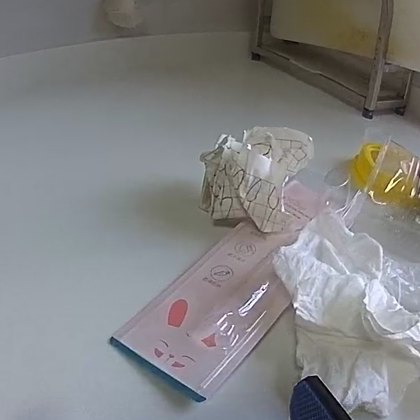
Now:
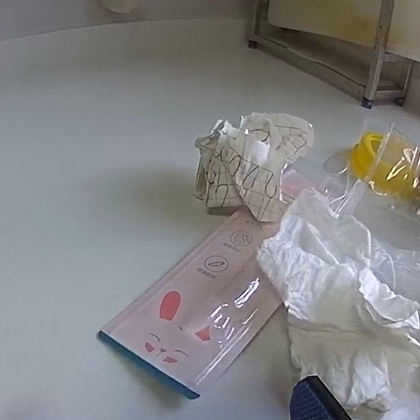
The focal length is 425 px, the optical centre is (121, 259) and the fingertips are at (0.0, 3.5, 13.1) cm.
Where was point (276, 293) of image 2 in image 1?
[287, 294]
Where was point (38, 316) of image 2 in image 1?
[49, 324]
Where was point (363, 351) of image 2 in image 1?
[364, 356]
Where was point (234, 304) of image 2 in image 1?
[238, 312]
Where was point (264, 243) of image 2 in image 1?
[281, 250]
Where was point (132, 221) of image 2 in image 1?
[139, 233]
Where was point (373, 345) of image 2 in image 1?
[375, 352]
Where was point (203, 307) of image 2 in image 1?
[209, 314]
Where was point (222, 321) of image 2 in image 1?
[228, 329]
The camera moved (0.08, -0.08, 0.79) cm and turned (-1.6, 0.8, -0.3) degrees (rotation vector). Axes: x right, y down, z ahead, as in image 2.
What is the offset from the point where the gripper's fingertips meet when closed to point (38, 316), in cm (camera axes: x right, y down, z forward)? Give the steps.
In image 1: (49, 324)
Lens distortion: small
Corrected for the turn = (49, 324) rotated by (1.6, -0.8, 0.3) degrees = (43, 312)
Shift in x = 43 - 38 = 5 px, too small to triangulate
Depth by eye ≈ 18.8 cm
Right of the camera ≈ -3.8 cm
Down from the camera ≈ 2.6 cm
From the fingertips = (right, down, depth) - fingertips = (-3.8, 2.6, 18.8) - (0.0, 3.5, 13.1) = (-3.8, -0.9, 5.7) cm
Is that point where the fingertips would close? no
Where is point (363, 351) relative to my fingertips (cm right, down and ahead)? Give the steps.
In image 1: (364, 356)
Lens distortion: too large to triangulate
Depth by eye ≈ 14.7 cm
Right of the camera ≈ 9.6 cm
Down from the camera ≈ 3.7 cm
From the fingertips = (right, down, depth) - fingertips = (9.6, 3.7, 14.7) - (0.0, 3.5, 13.1) = (9.6, 0.2, 1.6) cm
Is that point where the fingertips would close? no
